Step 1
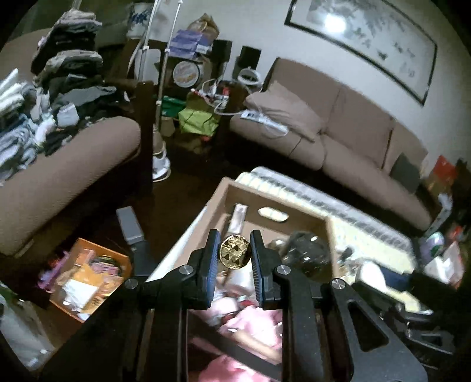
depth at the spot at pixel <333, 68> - 119cm
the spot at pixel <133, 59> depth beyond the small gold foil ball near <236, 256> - 52cm
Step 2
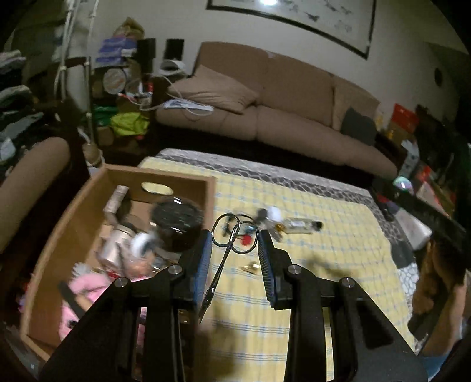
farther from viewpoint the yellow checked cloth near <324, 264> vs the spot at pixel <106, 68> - the spot at pixel <106, 68>
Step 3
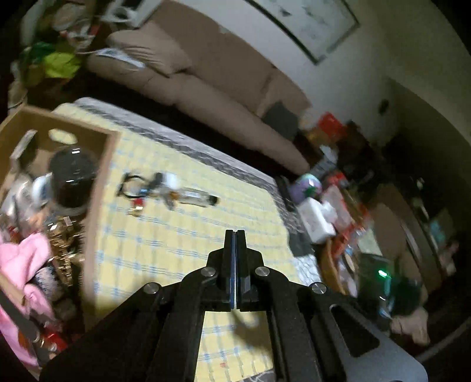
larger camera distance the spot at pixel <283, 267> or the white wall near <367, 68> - the white wall near <367, 68>
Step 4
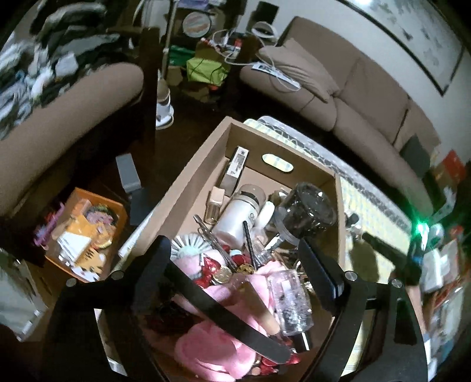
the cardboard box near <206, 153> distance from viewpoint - 23cm
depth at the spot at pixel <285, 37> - 108cm
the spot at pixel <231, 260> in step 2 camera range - 30cm
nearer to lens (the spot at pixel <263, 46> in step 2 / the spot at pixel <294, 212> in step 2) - the spot at pixel <294, 212> in step 2
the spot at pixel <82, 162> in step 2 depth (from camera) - 63cm
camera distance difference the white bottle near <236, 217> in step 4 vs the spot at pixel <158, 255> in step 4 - 15cm
